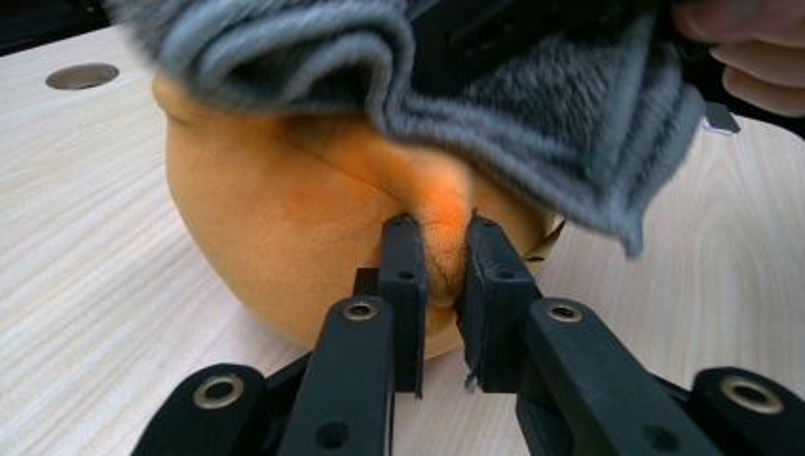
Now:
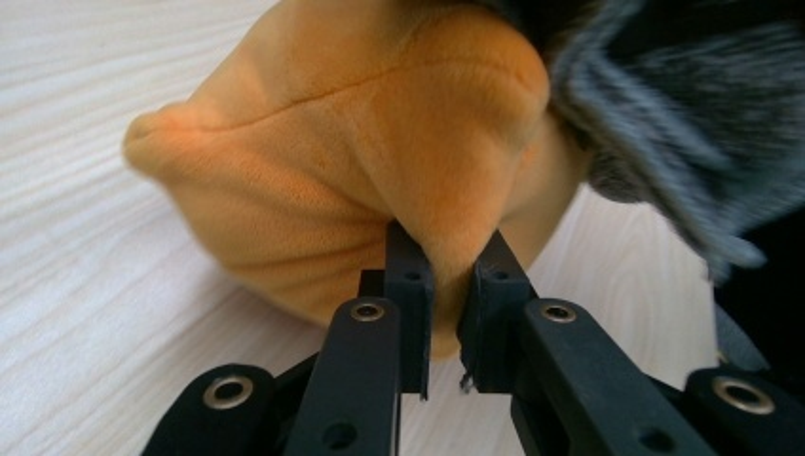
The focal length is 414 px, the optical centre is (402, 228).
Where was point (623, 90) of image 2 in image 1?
moved
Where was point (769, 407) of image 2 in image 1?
on the gripper
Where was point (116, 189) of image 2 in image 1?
[184, 268]
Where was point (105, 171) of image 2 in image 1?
[173, 256]
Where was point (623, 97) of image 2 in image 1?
moved
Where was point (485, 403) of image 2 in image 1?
hidden
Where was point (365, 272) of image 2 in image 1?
on the gripper
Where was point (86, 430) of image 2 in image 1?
out of view
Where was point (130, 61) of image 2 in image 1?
hidden
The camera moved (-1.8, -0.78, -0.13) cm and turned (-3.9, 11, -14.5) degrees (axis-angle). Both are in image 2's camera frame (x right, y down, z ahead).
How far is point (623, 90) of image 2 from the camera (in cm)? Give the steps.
In image 1: it moved, so can't triangulate
Depth by eye ≈ 9.3 cm
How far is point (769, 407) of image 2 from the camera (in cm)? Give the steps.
In image 1: it moves with the camera, so can't triangulate
Depth by eye ≈ 5.4 cm
